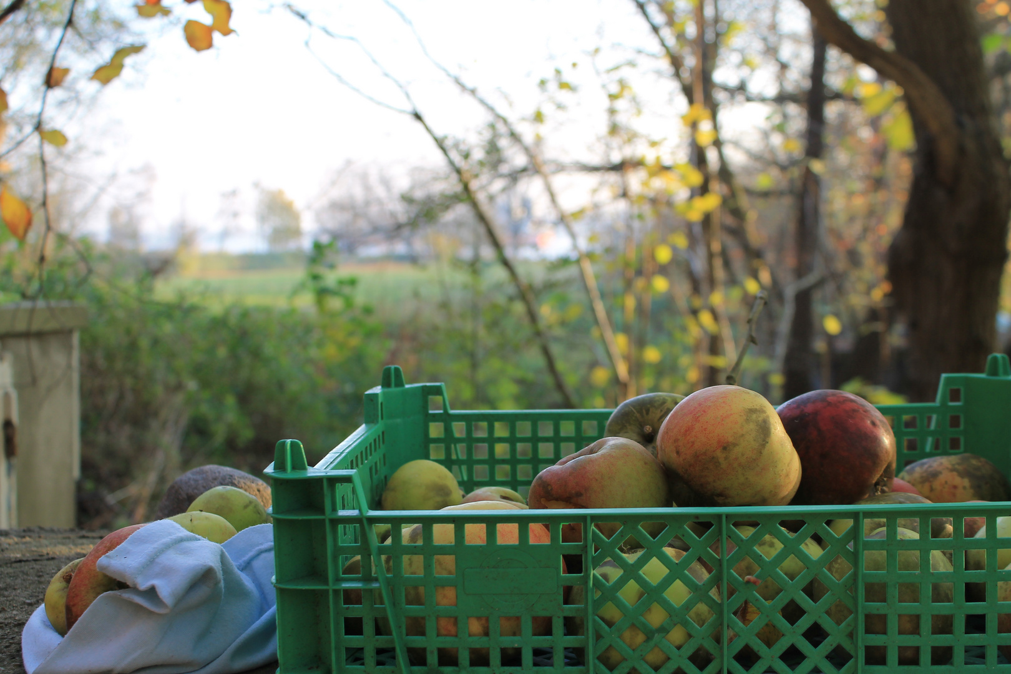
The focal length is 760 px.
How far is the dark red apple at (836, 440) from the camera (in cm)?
167.3
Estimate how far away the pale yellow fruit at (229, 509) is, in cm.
199.7
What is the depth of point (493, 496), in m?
1.885
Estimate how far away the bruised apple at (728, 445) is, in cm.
152.3
